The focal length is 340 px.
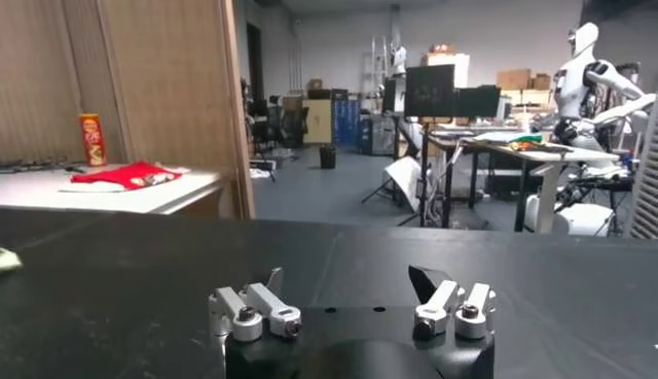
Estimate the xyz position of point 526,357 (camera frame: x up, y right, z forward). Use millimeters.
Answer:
(-156, 190, 323)

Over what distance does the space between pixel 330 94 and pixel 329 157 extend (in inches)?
91.57

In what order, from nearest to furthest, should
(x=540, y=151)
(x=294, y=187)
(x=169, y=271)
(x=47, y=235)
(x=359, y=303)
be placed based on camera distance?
(x=359, y=303) → (x=169, y=271) → (x=47, y=235) → (x=540, y=151) → (x=294, y=187)

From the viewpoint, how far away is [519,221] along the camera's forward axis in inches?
88.68

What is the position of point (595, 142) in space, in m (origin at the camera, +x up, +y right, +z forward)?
(0.352, 1.769, 2.232)

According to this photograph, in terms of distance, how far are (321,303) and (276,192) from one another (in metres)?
3.663

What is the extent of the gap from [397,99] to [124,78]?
2168mm

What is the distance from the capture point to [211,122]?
1.536 m

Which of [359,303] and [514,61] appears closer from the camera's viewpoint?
[359,303]

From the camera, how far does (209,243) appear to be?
59.4 centimetres

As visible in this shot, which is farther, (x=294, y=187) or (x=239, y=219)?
(x=294, y=187)

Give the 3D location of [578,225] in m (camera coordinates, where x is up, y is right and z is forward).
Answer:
(-0.211, 1.773, 2.397)

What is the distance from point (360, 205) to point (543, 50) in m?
5.809

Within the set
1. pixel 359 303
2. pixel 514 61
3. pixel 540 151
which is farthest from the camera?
pixel 514 61

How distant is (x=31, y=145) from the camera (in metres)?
1.680

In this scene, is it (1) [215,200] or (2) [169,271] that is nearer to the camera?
(2) [169,271]

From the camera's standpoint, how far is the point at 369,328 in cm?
15.1

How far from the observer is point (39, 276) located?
1.597 ft

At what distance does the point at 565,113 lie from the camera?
240.3 cm

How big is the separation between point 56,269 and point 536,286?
0.691 metres

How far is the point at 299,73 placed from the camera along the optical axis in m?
7.467

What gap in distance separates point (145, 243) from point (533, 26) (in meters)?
8.062

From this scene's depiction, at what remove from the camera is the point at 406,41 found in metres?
6.994
